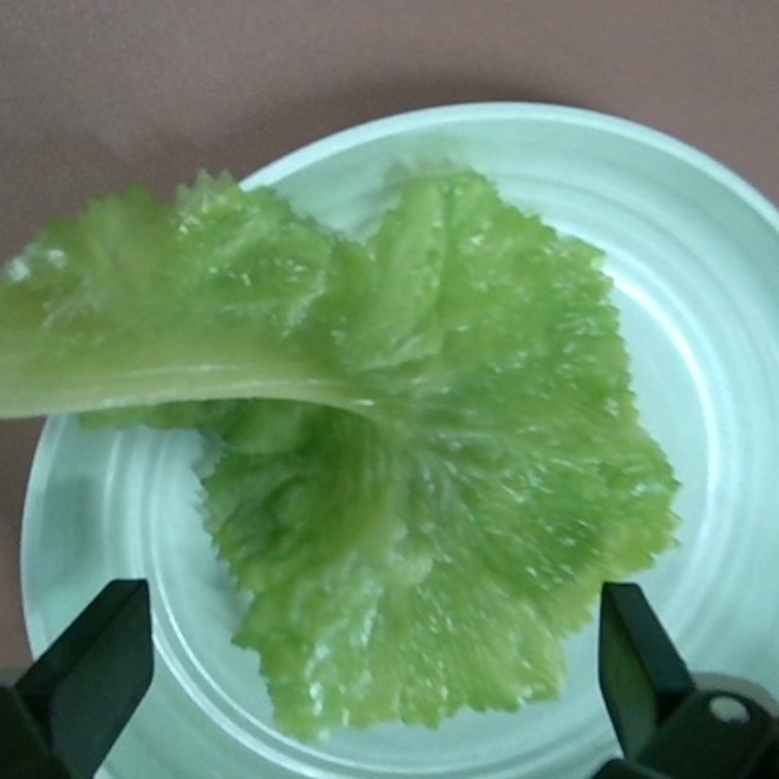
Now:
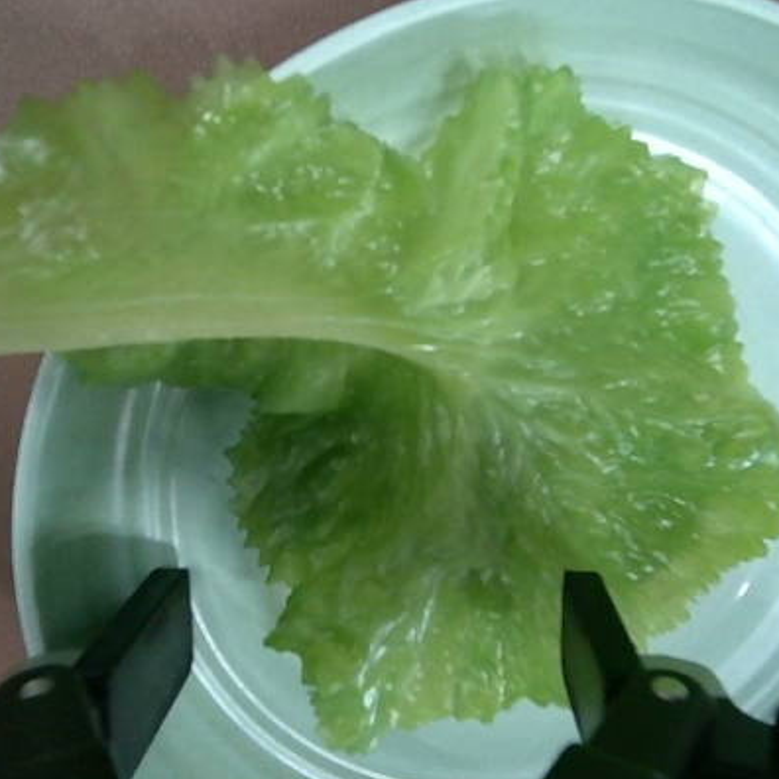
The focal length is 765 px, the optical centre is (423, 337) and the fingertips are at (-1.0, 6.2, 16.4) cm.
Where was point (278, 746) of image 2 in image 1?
[238, 730]
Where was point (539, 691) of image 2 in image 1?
[479, 699]
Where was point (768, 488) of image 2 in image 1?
[653, 511]
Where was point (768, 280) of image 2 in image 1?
[658, 339]
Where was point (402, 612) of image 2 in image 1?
[342, 619]
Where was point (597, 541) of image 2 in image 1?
[514, 559]
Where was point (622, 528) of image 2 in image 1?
[535, 546]
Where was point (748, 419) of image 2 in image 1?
[635, 458]
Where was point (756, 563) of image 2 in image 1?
[645, 573]
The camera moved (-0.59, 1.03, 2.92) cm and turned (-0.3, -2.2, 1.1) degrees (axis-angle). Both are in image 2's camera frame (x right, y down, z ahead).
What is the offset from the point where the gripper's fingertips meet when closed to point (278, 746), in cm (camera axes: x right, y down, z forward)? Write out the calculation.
Match in image 1: (238, 730)
Lens distortion: small
Corrected for the turn = (238, 730) rotated by (0.3, 2.2, -1.1) degrees = (277, 725)
Parallax in y = 725 - 746 = -21 px
Pixels from centre = 725 - 337 = 388 px
Depth = (focal length * move down - pixels from centre * move ahead) / parallax = (765 * 1.03 - 388 * 2.92) / (-21) = (787.95 - 1132.96) / (-21) = -345.01 / (-21) = 16.4 cm
Right of the camera = (x - centre x) * depth / focal length = (278 - 423) * 16.4 / 765 = -3.1 cm
Down from the camera = (y - centre y) * depth / focal length = (746 - 337) * 16.4 / 765 = 8.8 cm
Offset = (right, down, depth) - fingertips = (-3.1, 8.8, 16.4) - (-1.0, 6.2, 16.4) = (-2.1, 2.6, 0.0) cm
Is that point where the fingertips would close? no
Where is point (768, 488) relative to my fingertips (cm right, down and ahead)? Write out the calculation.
Match in image 1: (653, 511)
Lens distortion: small
Corrected for the turn = (653, 511) rotated by (0.3, 2.2, -1.1) degrees = (688, 504)
Parallax in x = 688 - 768 = -80 px
Pixels from centre = 688 - 423 = 265 px
Depth = (focal length * move right - pixels from centre * move ahead) / parallax = (765 * (-0.59) - 265 * 2.92) / (-80) = (-451.35 - 773.8) / (-80) = -1225.15 / (-80) = 15.3 cm
Right of the camera = (x - centre x) * depth / focal length = (768 - 423) * 15.3 / 765 = 6.9 cm
Down from the camera = (y - centre y) * depth / focal length = (488 - 337) * 15.3 / 765 = 3.0 cm
Offset = (right, down, depth) - fingertips = (6.9, 3.0, 15.3) - (-1.0, 6.2, 16.4) = (7.9, -3.2, -1.1) cm
Is that point where the fingertips would close? no
